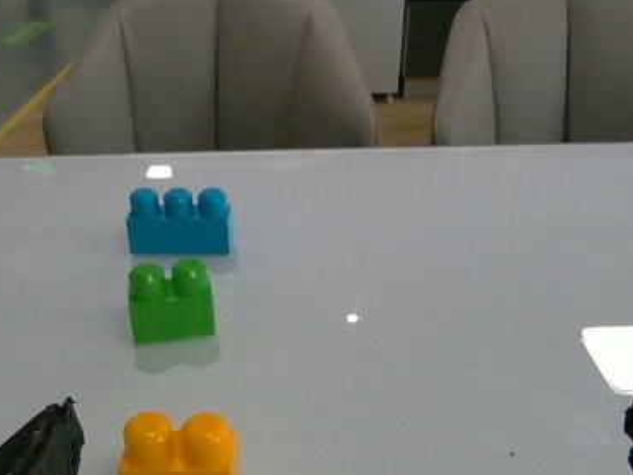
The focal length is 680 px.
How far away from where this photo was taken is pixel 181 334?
1.699ft

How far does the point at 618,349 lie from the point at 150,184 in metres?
0.521

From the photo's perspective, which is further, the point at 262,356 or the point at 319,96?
the point at 319,96

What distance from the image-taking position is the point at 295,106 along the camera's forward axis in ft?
3.340

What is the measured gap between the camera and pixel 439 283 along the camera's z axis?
608 millimetres

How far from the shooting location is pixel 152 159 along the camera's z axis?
0.863 metres

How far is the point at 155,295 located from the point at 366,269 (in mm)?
209

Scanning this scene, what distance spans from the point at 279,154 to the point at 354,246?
0.257 m

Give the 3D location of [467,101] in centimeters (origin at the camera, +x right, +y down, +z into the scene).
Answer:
(21.8, -19.8, 100.7)

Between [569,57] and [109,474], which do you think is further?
[569,57]

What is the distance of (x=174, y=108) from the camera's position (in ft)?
3.436

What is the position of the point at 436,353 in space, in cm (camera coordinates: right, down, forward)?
(9.0, 8.8, 51.9)

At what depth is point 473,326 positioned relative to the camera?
55.1 centimetres

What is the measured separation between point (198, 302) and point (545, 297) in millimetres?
296

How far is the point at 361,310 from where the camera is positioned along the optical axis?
0.567 m

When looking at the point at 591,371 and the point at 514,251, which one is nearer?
the point at 591,371

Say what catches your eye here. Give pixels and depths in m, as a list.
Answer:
- yellow block [181,463]: 0.361 m

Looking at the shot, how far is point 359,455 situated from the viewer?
16.74 inches
